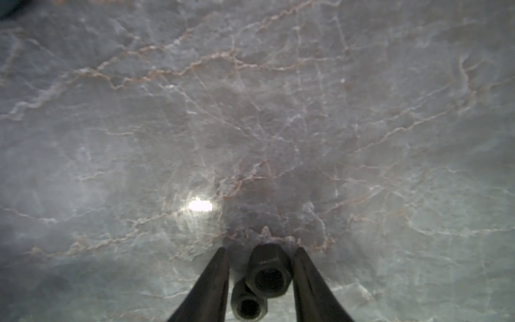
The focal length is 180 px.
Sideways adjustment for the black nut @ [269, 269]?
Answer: Right by 0.5 cm.
